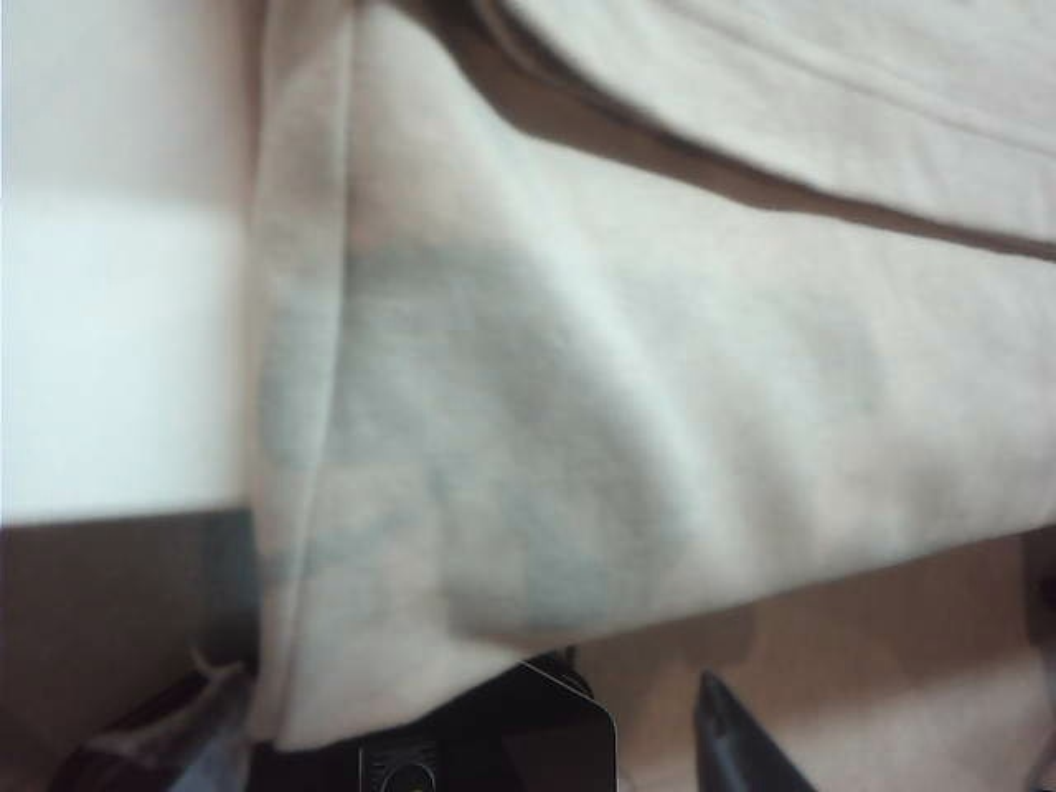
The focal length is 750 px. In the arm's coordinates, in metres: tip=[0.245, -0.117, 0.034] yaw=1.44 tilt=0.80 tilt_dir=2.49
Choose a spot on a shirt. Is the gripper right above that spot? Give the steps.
Shirt: at (495, 413)
Spot straight below the gripper: (446, 685)
Gap right in the picture: about 0.001 m
Gap up in the picture: about 0.036 m
Picture right, in the arm's axes = (cos(yaw), sin(yaw)) = (cos(1.44), sin(1.44)) = (0.130, 0.991)
Picture up, in the arm's axes = (-sin(yaw), cos(yaw)) = (-0.991, 0.130)
Move = gap right * picture right + gap up * picture up = 0.001 * (0.130, 0.991) + 0.036 * (-0.991, 0.130) = (-0.036, 0.006) m
Goal = tip + move = (0.245, -0.117) + (-0.036, 0.006) = (0.209, -0.111) m
Distance to move = sqrt((-0.036)^2 + 0.006^2) = 0.036 m
Lined up (within 0.02 m)? 0.036 >= 0.02, so no
